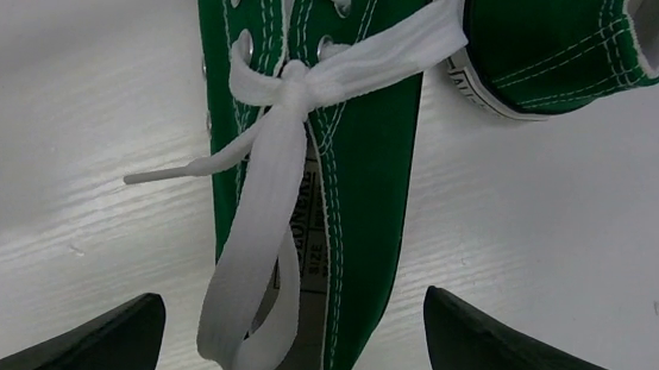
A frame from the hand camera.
How far is the green sneaker @ (566,29) laterally from where the fingertips are in inches? Positive means right. +2.9
Would the gripper still be short of the green sneaker @ (566,29) after advancing 3.2 inches in the direction it points? no
